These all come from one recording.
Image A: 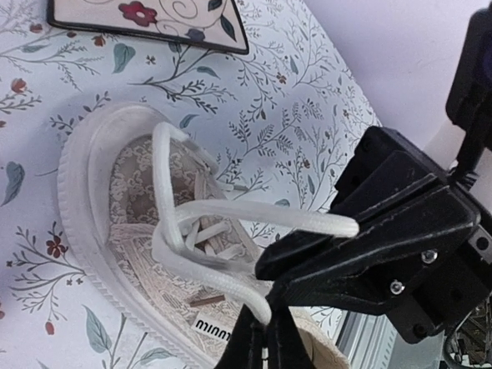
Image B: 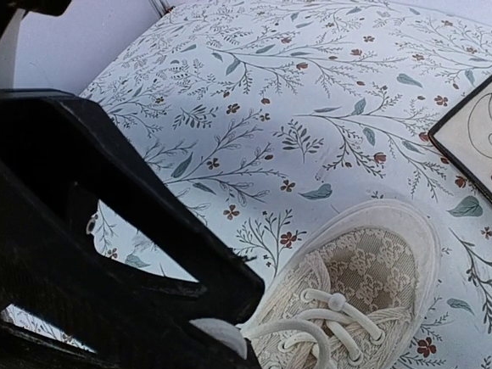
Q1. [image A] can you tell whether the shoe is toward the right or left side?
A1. left

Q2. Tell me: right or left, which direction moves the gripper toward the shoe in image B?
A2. right

